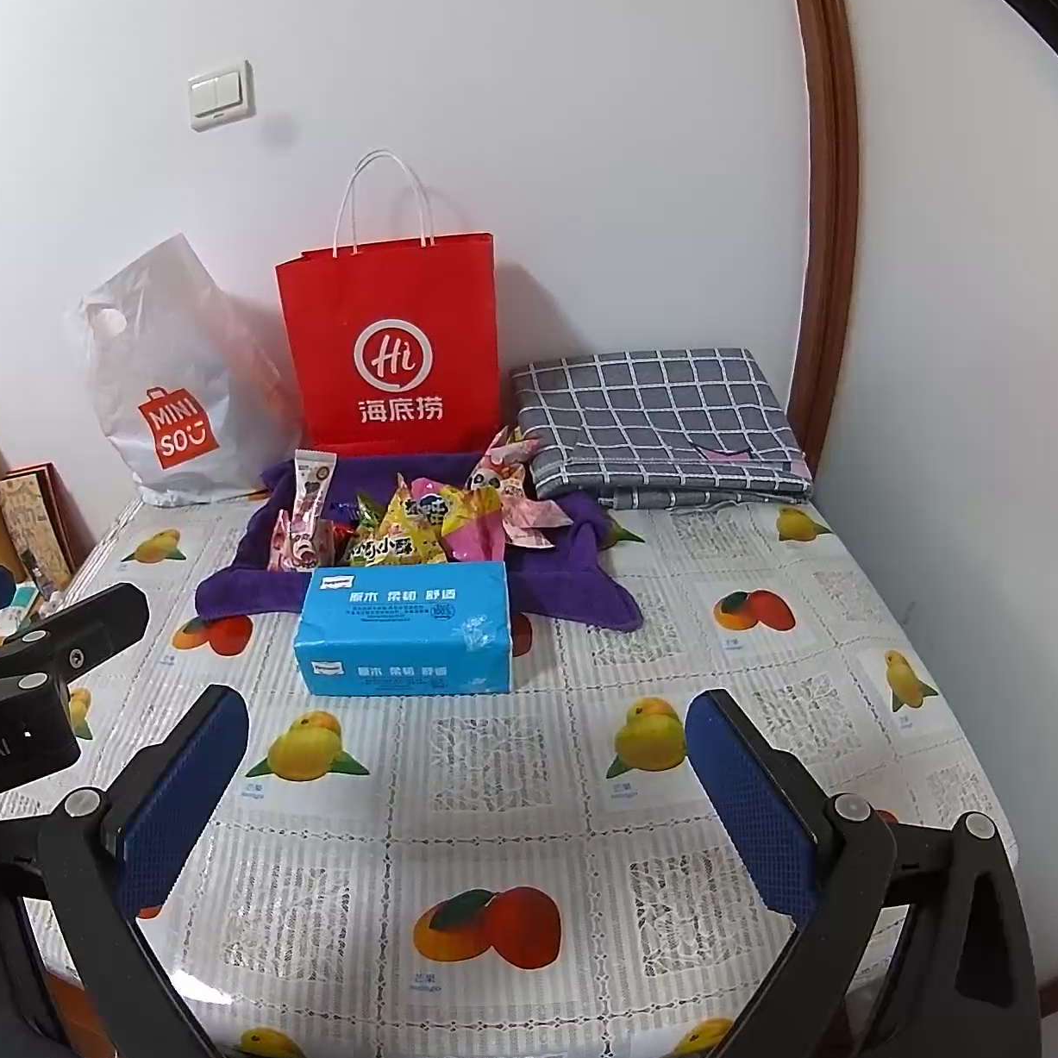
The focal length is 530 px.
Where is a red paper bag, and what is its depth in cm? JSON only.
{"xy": [392, 325], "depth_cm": 52.1}
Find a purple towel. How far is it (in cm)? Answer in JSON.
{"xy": [560, 581], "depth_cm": 43.1}
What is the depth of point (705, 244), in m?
0.57
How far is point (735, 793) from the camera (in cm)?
8.7
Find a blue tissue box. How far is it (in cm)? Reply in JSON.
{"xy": [387, 629], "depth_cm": 36.3}
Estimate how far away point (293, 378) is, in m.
0.68
